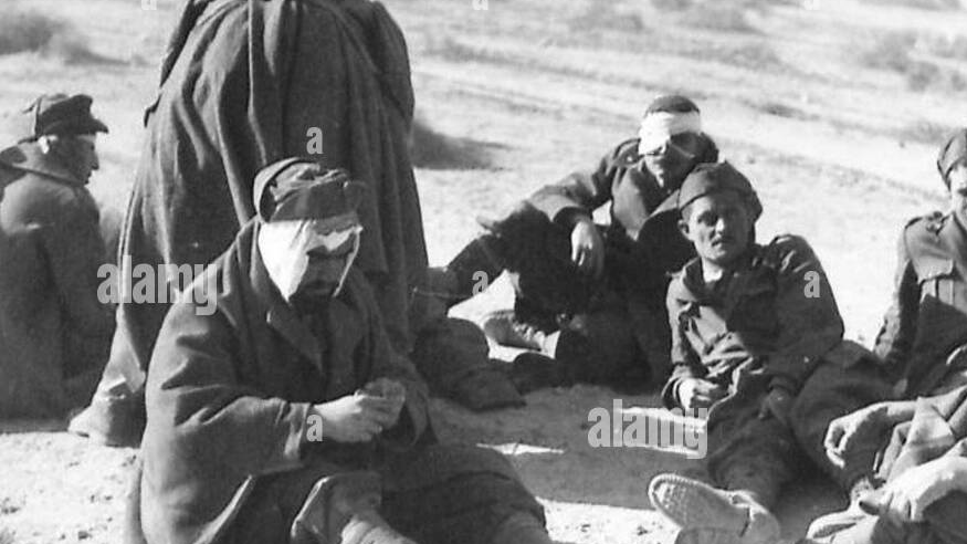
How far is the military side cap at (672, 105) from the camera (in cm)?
1073.4
